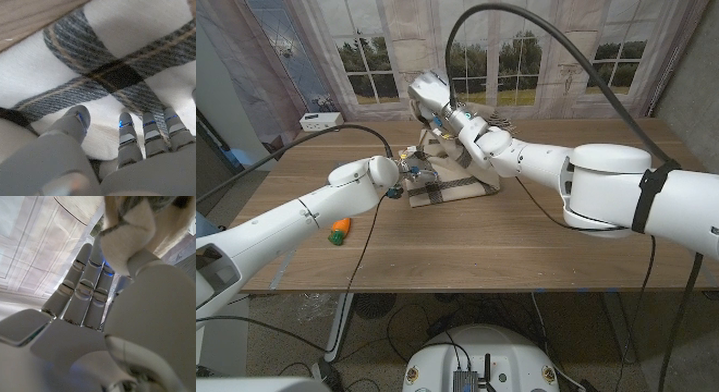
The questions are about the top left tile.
**Question:** Of the two, the point at (123, 61) and the plaid scarf at (96, 81), which is closest to the camera? Format: JSON
**Answer:** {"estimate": "point at (123, 61)"}

**Question:** Is the point at (111, 49) set back farther from the camera than the point at (20, 115)? Format: JSON
**Answer:** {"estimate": false}

**Question:** What's the camera depth reading for the point at (91, 66)? [cm] No need to be exact. Format: JSON
**Answer:** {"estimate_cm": 16}

**Question:** Who's closer to the camera, the point at (66, 39) or the point at (120, 14)? Format: JSON
**Answer:** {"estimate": "point at (120, 14)"}

**Question:** Give the 3D distance separating the plaid scarf at (96, 81) and the point at (24, 81). [cm] No need to be exact. Format: JSON
**Answer:** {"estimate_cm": 7}

